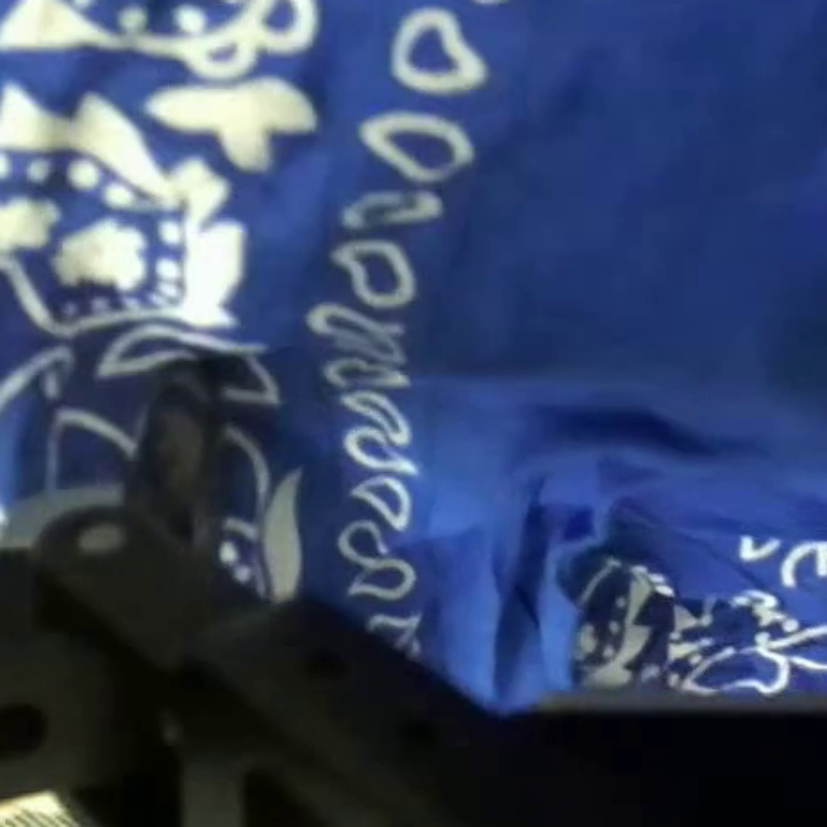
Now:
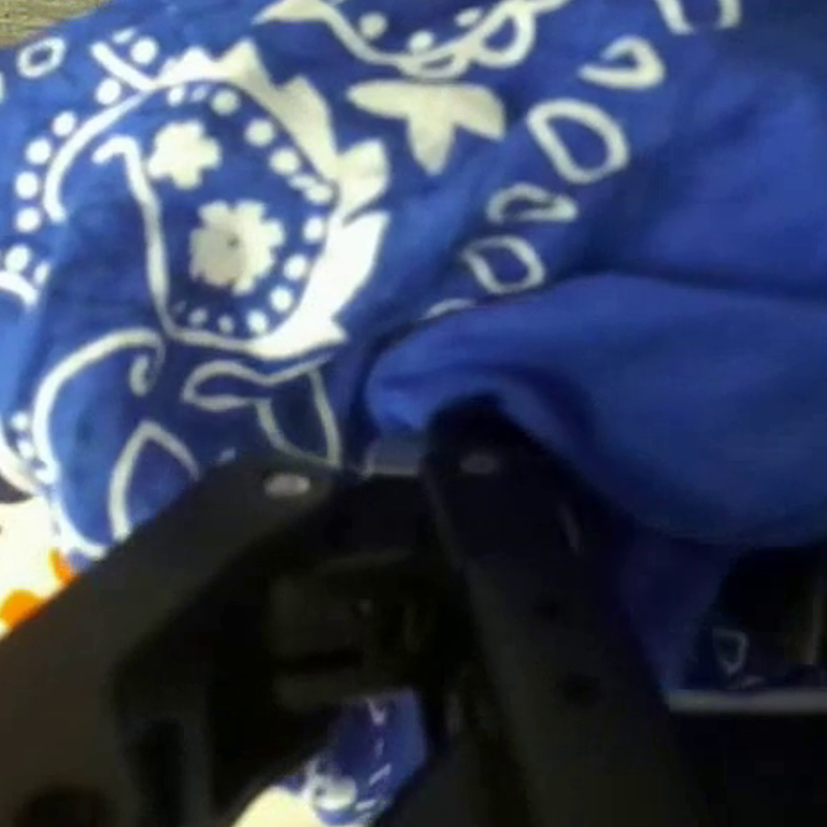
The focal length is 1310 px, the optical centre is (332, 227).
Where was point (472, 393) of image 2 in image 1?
moved
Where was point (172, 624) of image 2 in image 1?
on the gripper
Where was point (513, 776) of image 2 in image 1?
on the gripper
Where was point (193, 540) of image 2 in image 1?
on the gripper
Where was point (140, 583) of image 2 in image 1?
on the gripper
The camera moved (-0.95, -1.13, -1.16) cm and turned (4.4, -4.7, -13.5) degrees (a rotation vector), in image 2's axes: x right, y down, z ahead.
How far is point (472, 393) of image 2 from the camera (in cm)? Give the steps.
Match in image 1: it moved, so can't triangulate
Depth by eye ~ 12.4 cm
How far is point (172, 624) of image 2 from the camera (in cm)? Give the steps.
Match in image 1: it moves with the camera, so can't triangulate
Depth by eye ~ 10.2 cm
